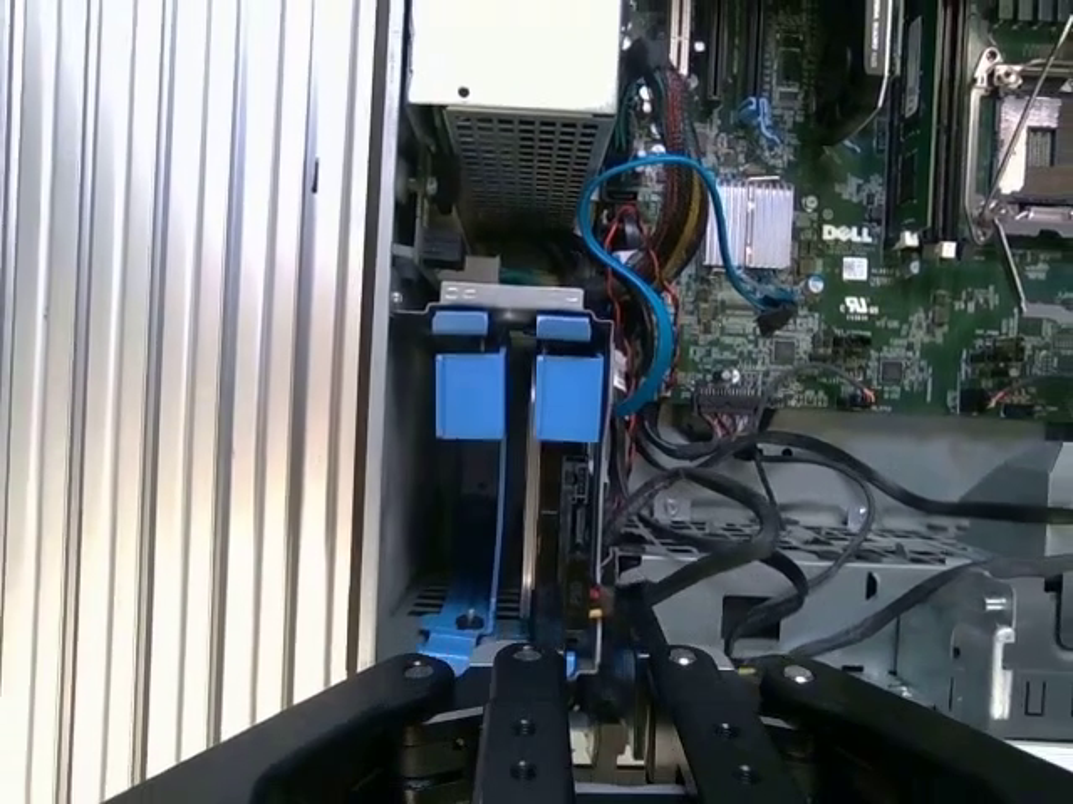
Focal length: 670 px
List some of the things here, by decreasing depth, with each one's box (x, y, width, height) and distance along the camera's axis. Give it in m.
- green motherboard: [671, 0, 402, 420], 0.349 m
- black cable: [751, 362, 124, 68], 0.344 m
- black cable: [639, 404, 89, 58], 0.343 m
- silver heatsink: [704, 181, 91, 89], 0.336 m
- black cable: [627, 64, 67, 219], 0.278 m
- black cable: [661, 69, 48, 212], 0.270 m
- black cable: [637, 514, 171, 87], 0.266 m
- black cable: [649, 467, 131, 138], 0.263 m
- black cable: [724, 456, 153, 201], 0.261 m
- silver heatsink: [444, 107, 170, 122], 0.243 m
- black cable: [790, 554, 283, 104], 0.234 m

